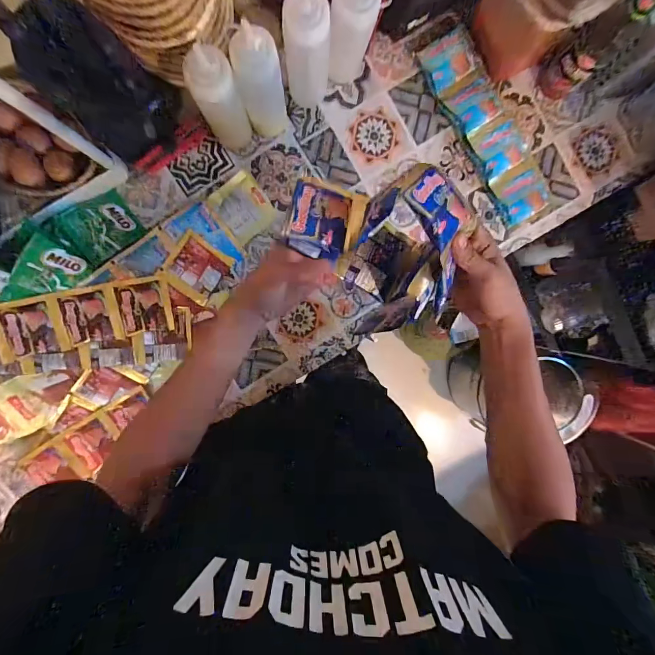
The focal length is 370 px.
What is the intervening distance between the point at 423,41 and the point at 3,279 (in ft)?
2.367

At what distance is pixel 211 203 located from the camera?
23.11 inches

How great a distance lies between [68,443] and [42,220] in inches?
13.71

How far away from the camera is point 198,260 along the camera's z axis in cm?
57.9

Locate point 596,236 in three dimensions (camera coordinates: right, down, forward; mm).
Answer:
(562, -190, 793)

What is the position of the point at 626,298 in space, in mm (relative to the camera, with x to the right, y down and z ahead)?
(591, -55, 748)

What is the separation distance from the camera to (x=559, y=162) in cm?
61.9

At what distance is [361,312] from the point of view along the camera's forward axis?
0.621 metres

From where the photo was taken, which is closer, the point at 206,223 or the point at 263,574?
the point at 263,574

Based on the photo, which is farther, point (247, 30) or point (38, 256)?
point (38, 256)

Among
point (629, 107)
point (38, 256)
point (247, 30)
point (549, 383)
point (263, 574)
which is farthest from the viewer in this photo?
point (549, 383)

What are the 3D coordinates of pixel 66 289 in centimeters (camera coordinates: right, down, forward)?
(-39.0, -5.6, 54.4)

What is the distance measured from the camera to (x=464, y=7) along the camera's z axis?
0.559 m

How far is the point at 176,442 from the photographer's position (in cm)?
38.2

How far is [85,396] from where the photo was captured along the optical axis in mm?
582

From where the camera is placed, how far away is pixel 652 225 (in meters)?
0.568

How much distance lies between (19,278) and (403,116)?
0.629 m

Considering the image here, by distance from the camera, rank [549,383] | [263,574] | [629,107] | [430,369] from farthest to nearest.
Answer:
[430,369] > [549,383] > [629,107] > [263,574]

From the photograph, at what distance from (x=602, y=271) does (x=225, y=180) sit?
776mm

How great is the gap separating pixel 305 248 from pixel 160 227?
319 mm

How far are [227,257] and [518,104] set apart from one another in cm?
52.6

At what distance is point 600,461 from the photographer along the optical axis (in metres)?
1.476
